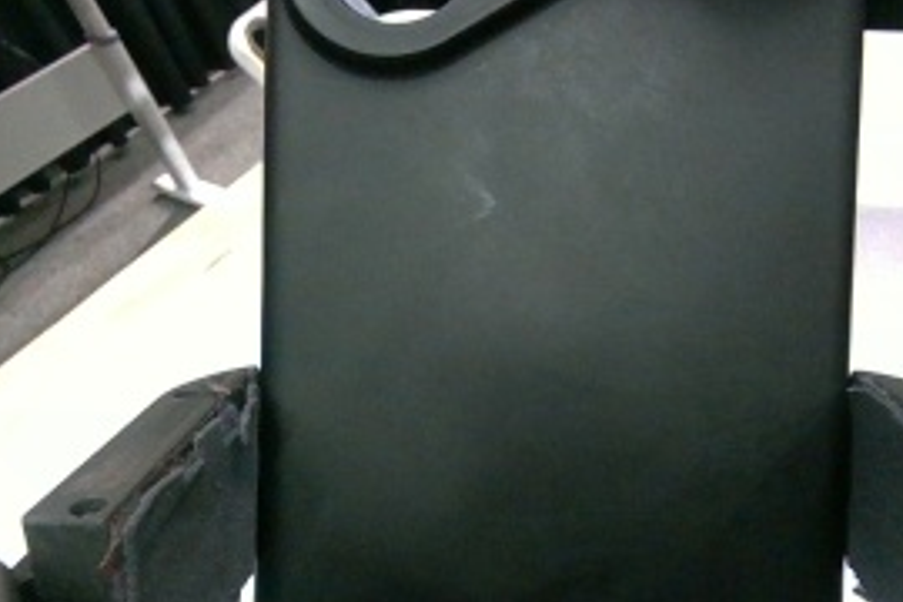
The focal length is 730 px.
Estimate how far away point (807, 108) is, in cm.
9.0
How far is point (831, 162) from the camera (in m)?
0.09
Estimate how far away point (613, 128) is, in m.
0.09
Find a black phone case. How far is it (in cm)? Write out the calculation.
Pixel: (563, 155)
Endpoints: (267, 380), (842, 395)
Apparent size = sqrt((842 - 267)^2 + (395 - 380)^2) = 575 px
Physical size: about 7.1 cm
Distance from the camera = focal length * physical size / apparent size = 730 * 7.1 / 575 = 9.0 cm
